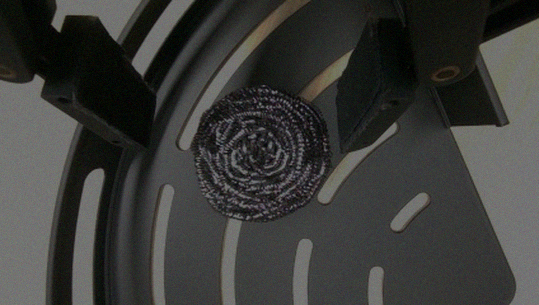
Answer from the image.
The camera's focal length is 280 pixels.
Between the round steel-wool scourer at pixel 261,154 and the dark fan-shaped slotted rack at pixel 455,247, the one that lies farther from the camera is the dark fan-shaped slotted rack.
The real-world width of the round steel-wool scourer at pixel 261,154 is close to 5.5 centimetres.
